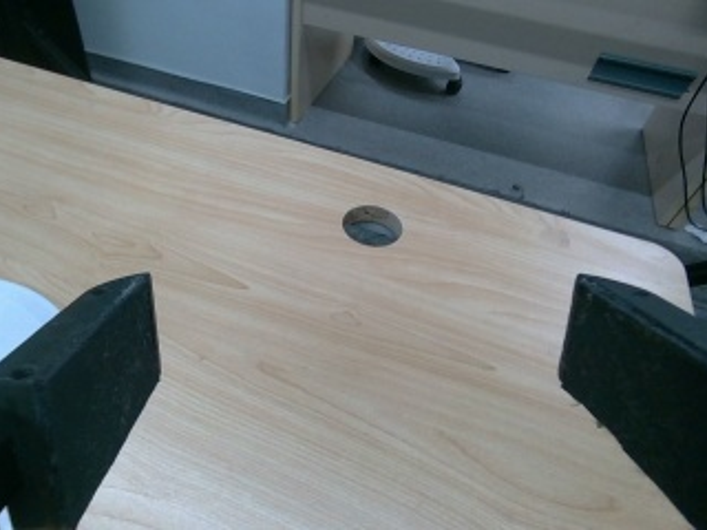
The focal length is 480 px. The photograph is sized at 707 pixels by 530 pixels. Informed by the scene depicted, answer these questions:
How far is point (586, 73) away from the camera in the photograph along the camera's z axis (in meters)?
1.228

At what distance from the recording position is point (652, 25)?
112.2cm

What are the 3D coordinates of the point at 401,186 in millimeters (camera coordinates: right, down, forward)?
(42, -71, 439)

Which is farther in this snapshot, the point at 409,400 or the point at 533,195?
the point at 533,195

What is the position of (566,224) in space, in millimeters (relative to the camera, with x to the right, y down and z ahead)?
(184, -36, 432)

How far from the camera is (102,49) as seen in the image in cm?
157.2

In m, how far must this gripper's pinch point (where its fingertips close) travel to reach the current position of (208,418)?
0.197

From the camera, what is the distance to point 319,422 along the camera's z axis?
0.278 meters

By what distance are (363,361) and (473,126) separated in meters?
1.521

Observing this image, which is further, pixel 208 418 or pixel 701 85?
pixel 701 85

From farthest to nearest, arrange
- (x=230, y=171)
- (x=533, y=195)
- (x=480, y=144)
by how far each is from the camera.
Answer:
(x=480, y=144), (x=533, y=195), (x=230, y=171)

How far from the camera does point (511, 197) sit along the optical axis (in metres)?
1.429

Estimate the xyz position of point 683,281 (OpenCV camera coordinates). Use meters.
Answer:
(0.260, 0.013, 0.399)

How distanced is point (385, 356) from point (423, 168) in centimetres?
122.2

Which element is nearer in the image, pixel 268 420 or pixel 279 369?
pixel 268 420

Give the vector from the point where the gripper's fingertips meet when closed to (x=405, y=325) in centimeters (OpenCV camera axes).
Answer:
(3.5, 3.5, 22.1)

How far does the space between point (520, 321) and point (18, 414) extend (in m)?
0.334

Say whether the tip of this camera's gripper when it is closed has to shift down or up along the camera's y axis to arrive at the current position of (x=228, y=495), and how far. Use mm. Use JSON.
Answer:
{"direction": "down", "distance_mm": 114}

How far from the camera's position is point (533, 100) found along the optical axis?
1.858 m

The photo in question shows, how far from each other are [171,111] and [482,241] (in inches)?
13.15

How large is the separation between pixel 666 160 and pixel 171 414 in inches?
65.39

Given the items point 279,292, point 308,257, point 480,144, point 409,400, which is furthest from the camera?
point 480,144

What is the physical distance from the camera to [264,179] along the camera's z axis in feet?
1.388

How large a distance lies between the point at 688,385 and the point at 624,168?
5.808ft

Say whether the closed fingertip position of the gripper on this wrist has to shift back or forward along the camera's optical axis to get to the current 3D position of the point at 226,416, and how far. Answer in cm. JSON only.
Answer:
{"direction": "forward", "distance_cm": 16.0}

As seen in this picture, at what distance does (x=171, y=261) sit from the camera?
1.133 feet

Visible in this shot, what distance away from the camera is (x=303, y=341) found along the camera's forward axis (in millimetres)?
314
